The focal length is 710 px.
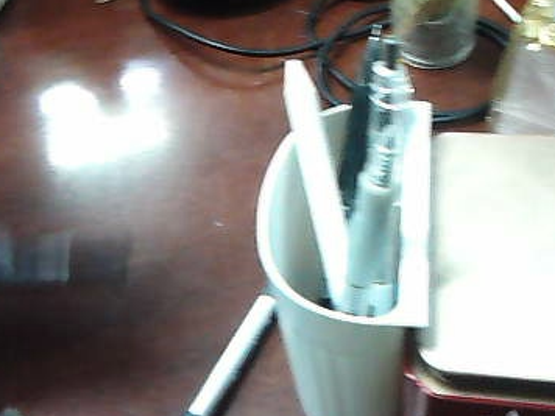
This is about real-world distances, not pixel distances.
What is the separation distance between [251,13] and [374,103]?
0.805ft

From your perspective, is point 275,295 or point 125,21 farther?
point 125,21

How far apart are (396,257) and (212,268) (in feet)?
0.44

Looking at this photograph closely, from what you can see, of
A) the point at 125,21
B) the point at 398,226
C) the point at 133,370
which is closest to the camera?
the point at 398,226

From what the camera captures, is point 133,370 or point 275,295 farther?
point 133,370

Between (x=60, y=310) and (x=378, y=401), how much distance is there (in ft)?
0.54

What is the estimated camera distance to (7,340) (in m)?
0.32

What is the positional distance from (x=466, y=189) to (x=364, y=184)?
0.03 meters

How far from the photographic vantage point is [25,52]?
17.99 inches

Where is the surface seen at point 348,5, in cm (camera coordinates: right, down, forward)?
(4.5, -13.0, 44.6)

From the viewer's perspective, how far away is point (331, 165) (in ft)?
0.81

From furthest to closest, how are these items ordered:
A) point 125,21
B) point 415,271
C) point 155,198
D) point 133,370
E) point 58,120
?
point 125,21 > point 58,120 > point 155,198 > point 133,370 > point 415,271

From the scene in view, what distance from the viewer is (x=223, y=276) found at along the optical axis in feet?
1.08

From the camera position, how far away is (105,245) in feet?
1.15

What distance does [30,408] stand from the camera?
0.30 m

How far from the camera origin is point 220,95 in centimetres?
40.7

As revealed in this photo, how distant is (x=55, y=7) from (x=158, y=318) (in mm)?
268

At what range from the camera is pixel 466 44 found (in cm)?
39.3

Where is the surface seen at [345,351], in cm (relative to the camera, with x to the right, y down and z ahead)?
(2.0, 4.2, 20.8)

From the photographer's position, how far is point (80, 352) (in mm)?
315

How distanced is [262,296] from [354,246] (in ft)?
0.33

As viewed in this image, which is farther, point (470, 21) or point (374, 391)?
point (470, 21)

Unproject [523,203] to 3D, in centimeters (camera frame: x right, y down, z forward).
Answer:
(7.8, -0.1, 22.3)
